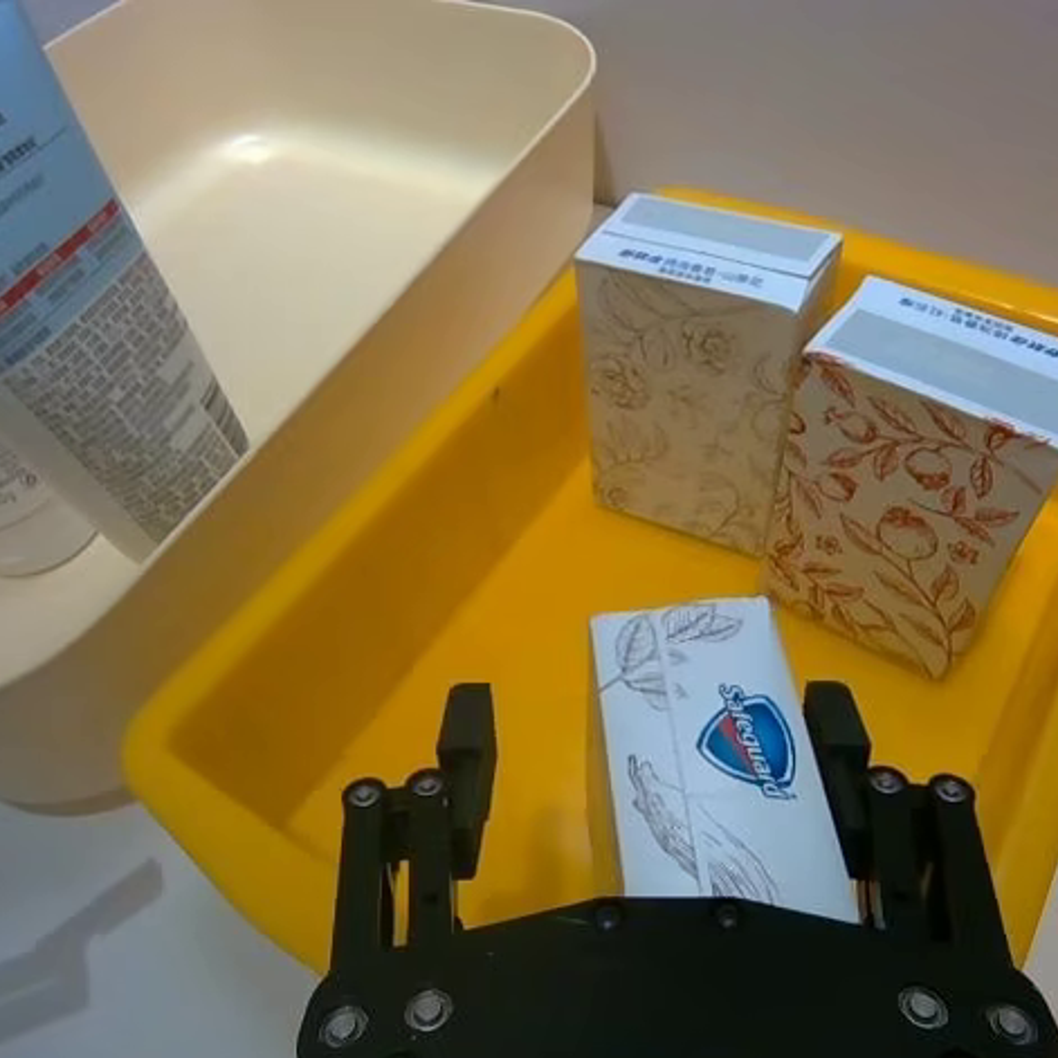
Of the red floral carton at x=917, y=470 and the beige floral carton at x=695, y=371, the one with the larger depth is the beige floral carton.
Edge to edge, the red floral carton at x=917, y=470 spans 6.1 centimeters.
